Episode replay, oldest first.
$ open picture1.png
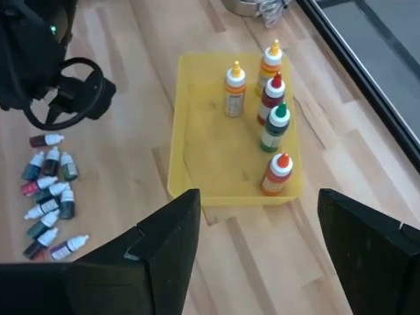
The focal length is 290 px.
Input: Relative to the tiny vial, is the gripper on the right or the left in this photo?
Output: right
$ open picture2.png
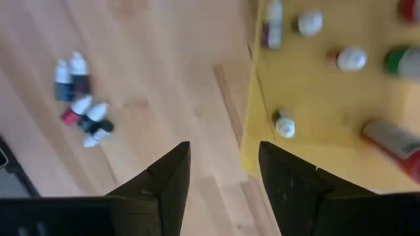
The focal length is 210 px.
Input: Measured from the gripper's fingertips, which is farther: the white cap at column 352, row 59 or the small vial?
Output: small vial
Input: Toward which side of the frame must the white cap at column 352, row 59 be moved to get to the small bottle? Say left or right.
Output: left
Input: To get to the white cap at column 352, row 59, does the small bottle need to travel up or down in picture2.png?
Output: up
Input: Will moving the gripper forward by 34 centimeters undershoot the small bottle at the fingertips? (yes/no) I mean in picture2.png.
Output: No.
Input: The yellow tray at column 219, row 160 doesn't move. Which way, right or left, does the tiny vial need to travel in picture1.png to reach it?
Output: right
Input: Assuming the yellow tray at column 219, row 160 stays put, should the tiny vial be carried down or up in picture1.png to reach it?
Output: up
